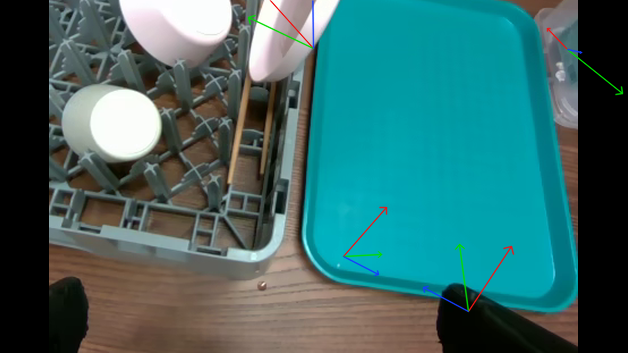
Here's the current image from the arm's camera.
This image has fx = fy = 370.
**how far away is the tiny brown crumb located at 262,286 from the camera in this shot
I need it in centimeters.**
36.6

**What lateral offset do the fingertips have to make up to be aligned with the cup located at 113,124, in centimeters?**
11.9 left

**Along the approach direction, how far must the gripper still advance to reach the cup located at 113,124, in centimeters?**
20.5

